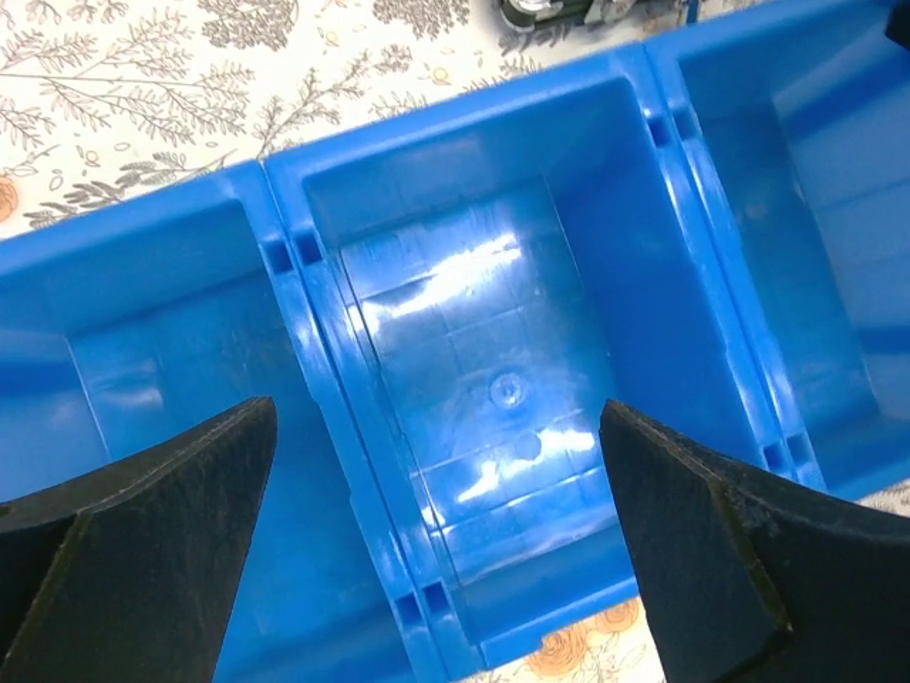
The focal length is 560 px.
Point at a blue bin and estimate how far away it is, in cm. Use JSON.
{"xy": [506, 266], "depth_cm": 31.9}
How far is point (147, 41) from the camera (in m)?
0.302
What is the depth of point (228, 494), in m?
0.117
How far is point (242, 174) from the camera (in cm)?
19.4
